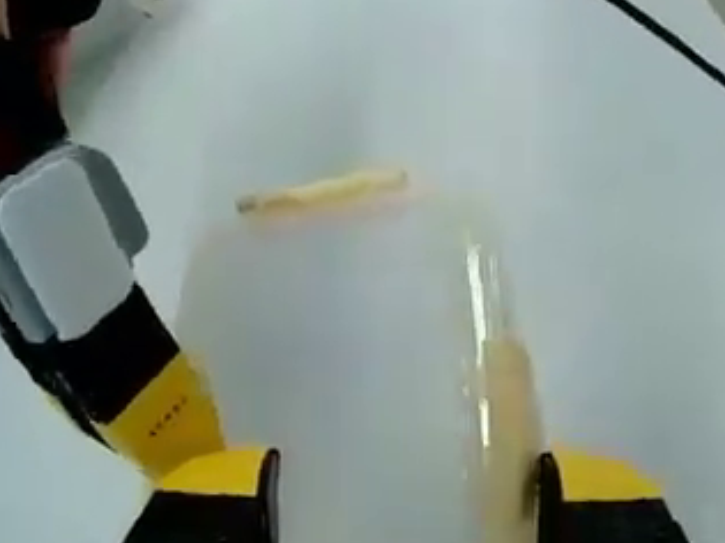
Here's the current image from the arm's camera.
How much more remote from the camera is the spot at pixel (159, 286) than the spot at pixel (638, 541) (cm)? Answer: 21.6 cm
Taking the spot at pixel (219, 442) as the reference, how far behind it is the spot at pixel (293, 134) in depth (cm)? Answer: 17.0 cm
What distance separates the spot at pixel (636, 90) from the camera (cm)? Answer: 21.2 cm
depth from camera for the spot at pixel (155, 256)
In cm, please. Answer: 29.1 cm
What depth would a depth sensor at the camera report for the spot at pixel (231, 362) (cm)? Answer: 23.9 cm
